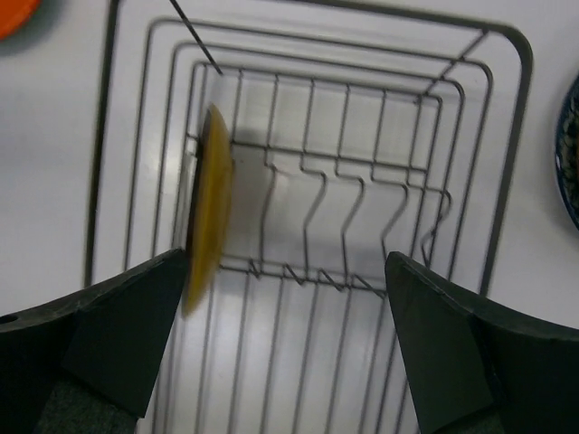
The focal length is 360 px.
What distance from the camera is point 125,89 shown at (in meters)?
0.319

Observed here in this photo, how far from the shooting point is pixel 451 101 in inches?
12.24

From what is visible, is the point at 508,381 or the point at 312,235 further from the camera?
the point at 312,235

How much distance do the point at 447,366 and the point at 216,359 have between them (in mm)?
287

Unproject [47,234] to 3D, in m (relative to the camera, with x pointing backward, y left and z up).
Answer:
(-0.330, 0.235, -0.019)

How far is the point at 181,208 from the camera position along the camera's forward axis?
0.323 m

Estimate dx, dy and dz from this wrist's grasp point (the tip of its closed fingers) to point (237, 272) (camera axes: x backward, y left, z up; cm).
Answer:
(-17.7, 4.9, -3.4)

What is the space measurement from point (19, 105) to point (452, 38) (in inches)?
15.56

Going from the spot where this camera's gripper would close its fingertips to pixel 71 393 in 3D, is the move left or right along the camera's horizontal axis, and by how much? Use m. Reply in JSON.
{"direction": "left", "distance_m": 0.043}

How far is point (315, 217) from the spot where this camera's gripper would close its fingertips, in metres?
0.174

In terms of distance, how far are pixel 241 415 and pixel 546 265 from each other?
1.033ft

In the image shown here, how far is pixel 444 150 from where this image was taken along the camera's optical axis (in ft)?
1.028

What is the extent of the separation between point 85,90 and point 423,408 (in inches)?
14.12

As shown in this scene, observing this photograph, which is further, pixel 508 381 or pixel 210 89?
pixel 210 89

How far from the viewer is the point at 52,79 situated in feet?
1.050

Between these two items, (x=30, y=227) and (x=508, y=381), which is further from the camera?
(x=30, y=227)

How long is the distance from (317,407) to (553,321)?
0.231 m

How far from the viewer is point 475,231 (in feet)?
1.042

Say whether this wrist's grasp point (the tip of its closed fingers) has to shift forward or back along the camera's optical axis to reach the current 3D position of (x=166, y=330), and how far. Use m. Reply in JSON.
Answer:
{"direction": "back", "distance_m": 0.021}

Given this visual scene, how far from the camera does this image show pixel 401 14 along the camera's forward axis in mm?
203

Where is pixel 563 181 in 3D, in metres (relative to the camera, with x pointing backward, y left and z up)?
(-0.271, -0.205, 0.026)

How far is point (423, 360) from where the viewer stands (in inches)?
4.04

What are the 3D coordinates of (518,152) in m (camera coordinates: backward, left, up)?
(-0.312, -0.196, 0.055)

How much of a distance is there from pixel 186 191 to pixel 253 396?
0.663 feet

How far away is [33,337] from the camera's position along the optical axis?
0.213ft
